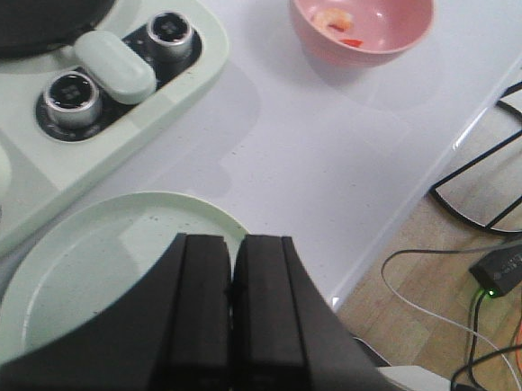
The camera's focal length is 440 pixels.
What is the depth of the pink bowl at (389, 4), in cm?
40.2
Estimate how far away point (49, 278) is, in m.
0.307
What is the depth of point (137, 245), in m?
0.326
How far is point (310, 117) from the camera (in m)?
0.406
